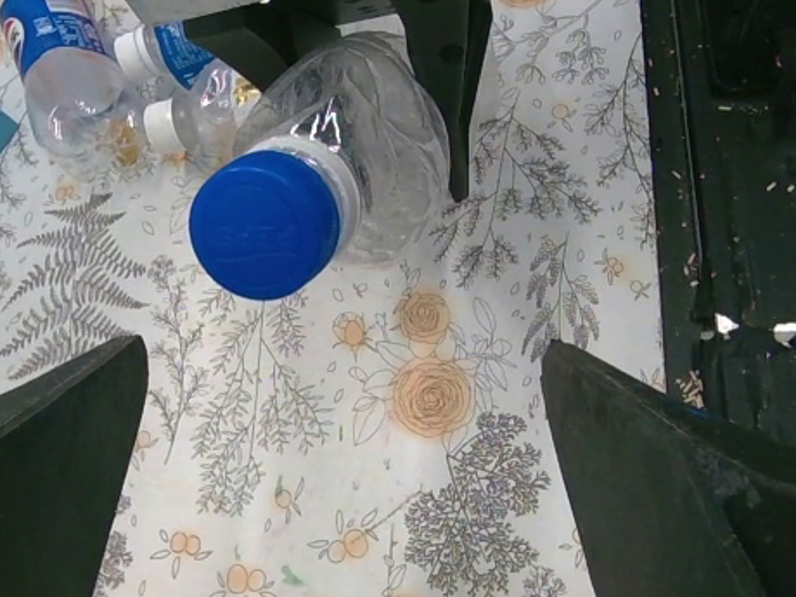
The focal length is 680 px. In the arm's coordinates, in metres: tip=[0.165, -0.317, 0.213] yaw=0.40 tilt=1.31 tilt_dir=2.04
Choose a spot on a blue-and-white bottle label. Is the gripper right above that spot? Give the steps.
Blue-and-white bottle label: pixel (44, 16)
Where the gripper would land: (450, 475)
Gap right in the image ~ -0.229 m
Gap up in the image ~ 0.275 m
Image right, in the arm's axes = (cos(yaw), sin(yaw)) = (cos(0.40), sin(0.40)) = (0.921, 0.389)
Image up, in the arm's axes = (-sin(yaw), cos(yaw)) = (-0.389, 0.921)
Move = gap right * image right + gap up * image up = -0.229 * (0.921, 0.389) + 0.275 * (-0.389, 0.921) = (-0.318, 0.164) m
New position = tip + move = (0.165, -0.317) + (-0.318, 0.164) = (-0.153, -0.153) m
Length of the move = sqrt((-0.318)**2 + 0.164**2) = 0.358 m
Lined up (within 0.02 m)? 0.358 >= 0.02, so no
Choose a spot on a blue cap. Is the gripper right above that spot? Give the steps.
Blue cap: pixel (263, 220)
Where the gripper would land: (450, 475)
Gap right in the image ~ -0.010 m
Gap up in the image ~ 0.022 m
Image right, in the arm's axes = (cos(yaw), sin(yaw)) = (cos(0.40), sin(0.40)) = (0.921, 0.389)
Image up, in the arm's axes = (-sin(yaw), cos(yaw)) = (-0.389, 0.921)
Move = gap right * image right + gap up * image up = -0.010 * (0.921, 0.389) + 0.022 * (-0.389, 0.921) = (-0.018, 0.016) m
New position = tip + move = (0.165, -0.317) + (-0.018, 0.016) = (0.147, -0.301) m
Length of the move = sqrt((-0.018)**2 + 0.016**2) = 0.024 m
Lined up (within 0.02 m)? 0.024 >= 0.02, so no
